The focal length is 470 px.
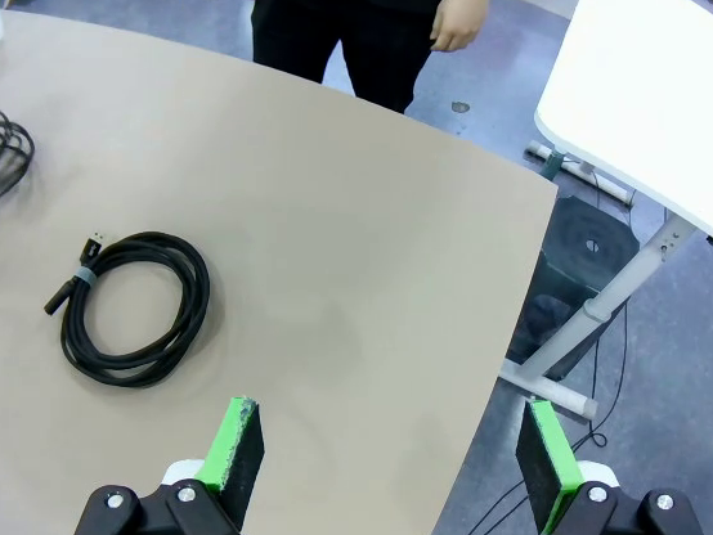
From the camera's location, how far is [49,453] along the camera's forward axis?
0.930 feet

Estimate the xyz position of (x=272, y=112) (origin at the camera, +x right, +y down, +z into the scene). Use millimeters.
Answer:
(-94, -173, 492)

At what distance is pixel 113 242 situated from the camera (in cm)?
38.7

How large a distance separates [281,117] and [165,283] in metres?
0.227

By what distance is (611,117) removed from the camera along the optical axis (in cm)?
56.8

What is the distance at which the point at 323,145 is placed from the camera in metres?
0.468

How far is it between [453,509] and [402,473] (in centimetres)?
94.3

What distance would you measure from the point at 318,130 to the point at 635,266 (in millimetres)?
621

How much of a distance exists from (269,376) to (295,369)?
0.020 metres

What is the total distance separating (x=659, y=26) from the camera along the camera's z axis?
2.719ft

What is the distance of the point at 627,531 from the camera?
0.078 m

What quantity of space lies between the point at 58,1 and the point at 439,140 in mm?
3274

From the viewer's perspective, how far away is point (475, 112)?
6.301 feet

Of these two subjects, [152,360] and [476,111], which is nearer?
[152,360]

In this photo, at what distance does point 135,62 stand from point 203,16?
6.561 feet

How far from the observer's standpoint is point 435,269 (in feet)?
1.312

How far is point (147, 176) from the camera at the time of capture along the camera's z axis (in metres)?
0.431

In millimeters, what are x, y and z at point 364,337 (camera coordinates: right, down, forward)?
(6, 55, 361)

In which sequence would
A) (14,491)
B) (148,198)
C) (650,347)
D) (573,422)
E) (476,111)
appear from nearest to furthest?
(14,491) → (148,198) → (573,422) → (650,347) → (476,111)

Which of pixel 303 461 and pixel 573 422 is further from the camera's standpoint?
pixel 573 422

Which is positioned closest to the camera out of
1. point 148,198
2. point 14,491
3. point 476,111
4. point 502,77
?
point 14,491

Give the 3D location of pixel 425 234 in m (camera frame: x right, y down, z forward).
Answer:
(0.063, -0.030, 0.419)

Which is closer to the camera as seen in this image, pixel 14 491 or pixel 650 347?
pixel 14 491
